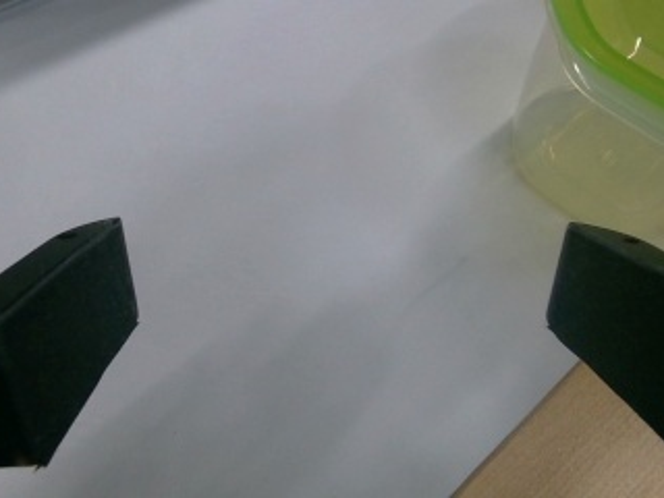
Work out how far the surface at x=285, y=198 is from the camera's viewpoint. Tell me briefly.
In camera coordinates, the surface at x=285, y=198 has a depth of 6.2in.

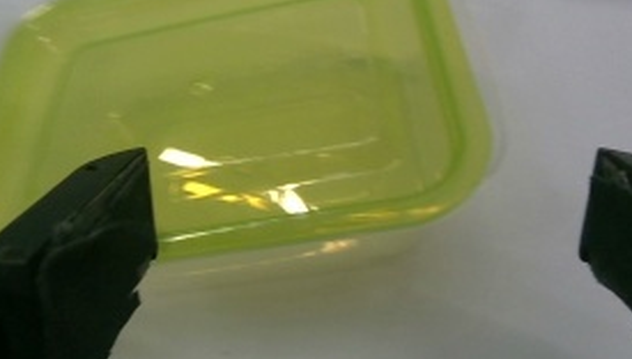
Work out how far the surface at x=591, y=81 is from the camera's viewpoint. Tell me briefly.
In camera coordinates, the surface at x=591, y=81 has a depth of 7.0in.

